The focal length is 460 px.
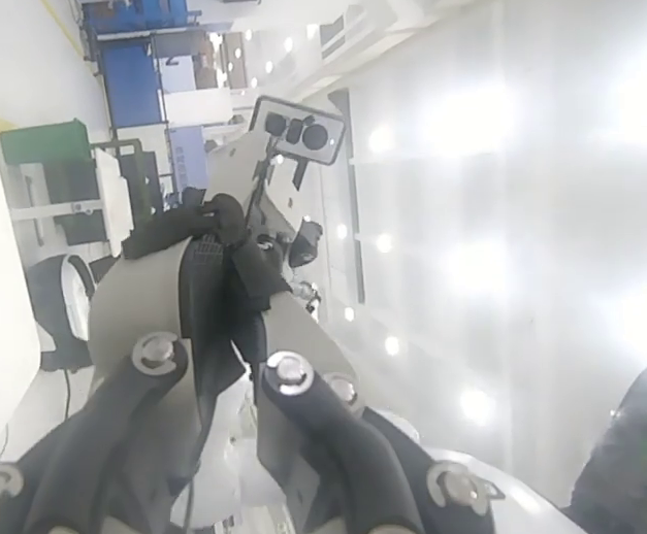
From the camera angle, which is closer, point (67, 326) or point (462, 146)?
point (67, 326)

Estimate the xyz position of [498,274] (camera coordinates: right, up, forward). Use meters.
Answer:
(1.439, -0.055, 4.361)

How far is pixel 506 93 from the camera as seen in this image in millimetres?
3931

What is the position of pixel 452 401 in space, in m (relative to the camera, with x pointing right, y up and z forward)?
(1.327, -1.470, 5.496)

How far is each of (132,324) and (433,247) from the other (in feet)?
17.52

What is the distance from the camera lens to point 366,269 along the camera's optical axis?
671.8 centimetres

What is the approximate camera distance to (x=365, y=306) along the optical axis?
687.9 centimetres

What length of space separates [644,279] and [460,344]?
7.717 ft

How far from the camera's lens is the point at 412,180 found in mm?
5505

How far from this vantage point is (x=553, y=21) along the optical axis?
3472 millimetres

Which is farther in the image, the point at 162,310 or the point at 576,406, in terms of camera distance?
the point at 576,406

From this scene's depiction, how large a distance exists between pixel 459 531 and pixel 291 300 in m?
0.06

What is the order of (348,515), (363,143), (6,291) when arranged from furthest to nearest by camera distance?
(363,143)
(6,291)
(348,515)

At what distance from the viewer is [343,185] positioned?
265.22 inches

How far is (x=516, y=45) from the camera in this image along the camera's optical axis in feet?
12.56

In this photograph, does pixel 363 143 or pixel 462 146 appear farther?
pixel 363 143

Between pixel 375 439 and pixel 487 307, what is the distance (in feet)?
15.80

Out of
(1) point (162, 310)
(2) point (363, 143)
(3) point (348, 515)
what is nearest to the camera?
(3) point (348, 515)

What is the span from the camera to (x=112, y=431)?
7.8 cm

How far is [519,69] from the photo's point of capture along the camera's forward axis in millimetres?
3779

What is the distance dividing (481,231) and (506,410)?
66.04 inches

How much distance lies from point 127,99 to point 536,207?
15.893 ft

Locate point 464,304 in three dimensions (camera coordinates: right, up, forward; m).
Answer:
(1.336, -0.366, 5.004)
